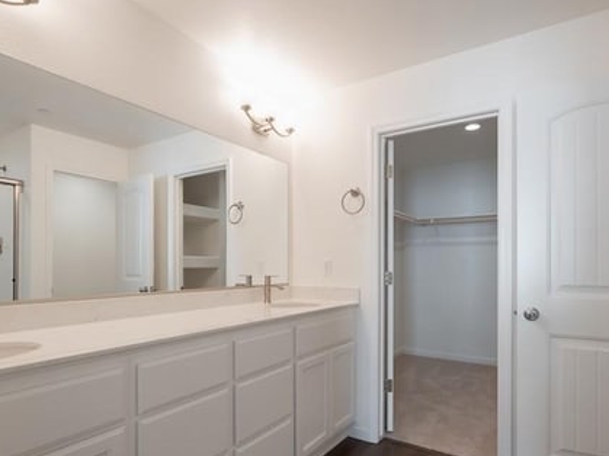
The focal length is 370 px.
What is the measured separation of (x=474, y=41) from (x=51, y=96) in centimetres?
216

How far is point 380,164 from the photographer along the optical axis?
8.36 ft

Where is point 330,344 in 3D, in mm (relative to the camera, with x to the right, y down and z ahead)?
(157, 707, 2180)

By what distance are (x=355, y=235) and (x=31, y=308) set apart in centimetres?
183

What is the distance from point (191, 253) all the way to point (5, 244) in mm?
882

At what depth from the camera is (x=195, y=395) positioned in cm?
135

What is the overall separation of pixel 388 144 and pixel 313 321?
1.35 meters

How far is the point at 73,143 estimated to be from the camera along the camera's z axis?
1.69 m

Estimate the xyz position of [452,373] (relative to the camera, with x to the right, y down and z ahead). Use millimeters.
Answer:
(1575, 1563, 3856)

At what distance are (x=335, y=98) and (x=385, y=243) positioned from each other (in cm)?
109

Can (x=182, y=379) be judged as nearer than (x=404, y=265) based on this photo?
Yes

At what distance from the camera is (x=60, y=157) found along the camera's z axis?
1635 mm

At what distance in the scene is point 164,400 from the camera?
48.8 inches

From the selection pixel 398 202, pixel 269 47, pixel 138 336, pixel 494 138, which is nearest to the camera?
pixel 138 336

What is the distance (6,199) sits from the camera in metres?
1.46

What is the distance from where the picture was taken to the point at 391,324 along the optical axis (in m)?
2.59

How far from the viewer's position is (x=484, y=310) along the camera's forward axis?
168 inches

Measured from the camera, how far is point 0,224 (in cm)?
144

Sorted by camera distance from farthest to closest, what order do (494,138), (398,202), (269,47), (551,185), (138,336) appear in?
1. (398,202)
2. (494,138)
3. (269,47)
4. (551,185)
5. (138,336)

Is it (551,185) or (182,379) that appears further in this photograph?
(551,185)

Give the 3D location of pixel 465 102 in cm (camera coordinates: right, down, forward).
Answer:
(95, -73, 228)

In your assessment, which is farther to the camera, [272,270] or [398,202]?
[398,202]

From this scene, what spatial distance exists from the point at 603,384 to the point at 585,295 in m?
0.41
